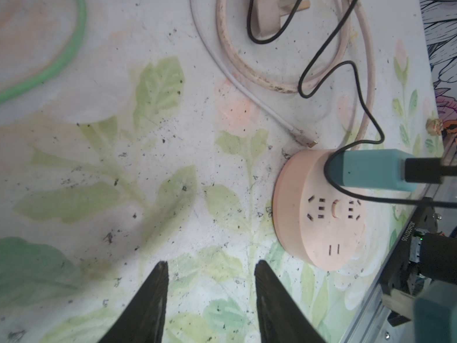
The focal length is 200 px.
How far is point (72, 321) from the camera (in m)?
0.106
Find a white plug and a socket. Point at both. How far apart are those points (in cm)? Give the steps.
White plug: pixel (273, 6), depth ~ 13.8 cm
Socket: pixel (319, 218), depth ~ 16.4 cm
Offset in the image plane ~ 15.3 cm
Depth offset = 16.4 - 13.8 = 2.6 cm
Straight-line distance = sqrt(offset in the image plane**2 + depth offset**2) = sqrt(15.3**2 + 2.6**2) = 15.5 cm
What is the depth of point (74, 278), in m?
0.107
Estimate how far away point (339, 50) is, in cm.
22.1
